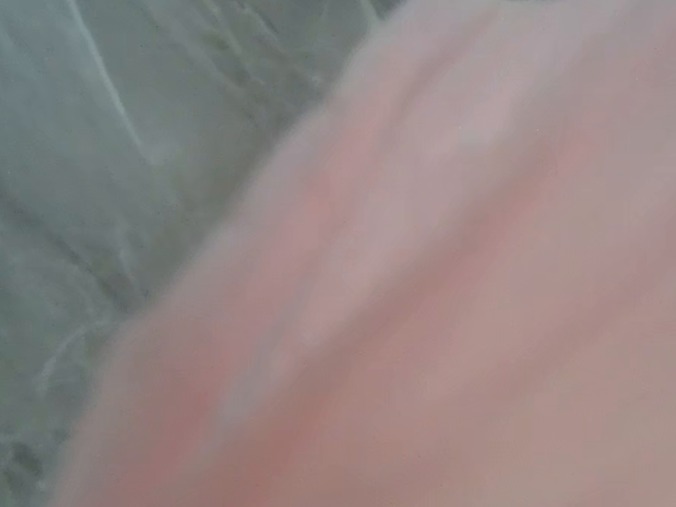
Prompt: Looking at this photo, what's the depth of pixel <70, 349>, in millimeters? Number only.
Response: 111

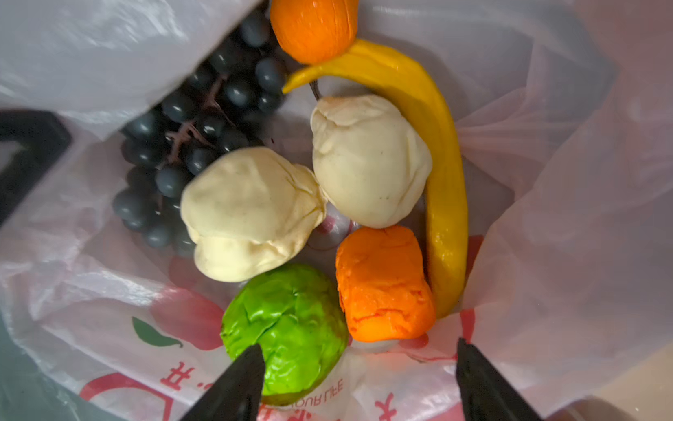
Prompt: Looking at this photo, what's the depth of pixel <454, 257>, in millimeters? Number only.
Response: 167

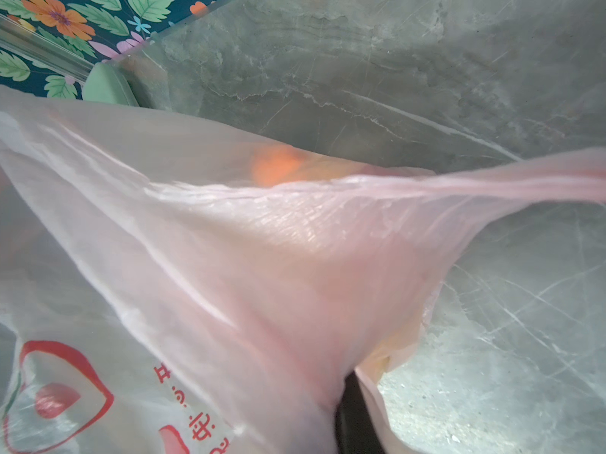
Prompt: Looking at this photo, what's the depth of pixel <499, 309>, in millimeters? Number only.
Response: 182

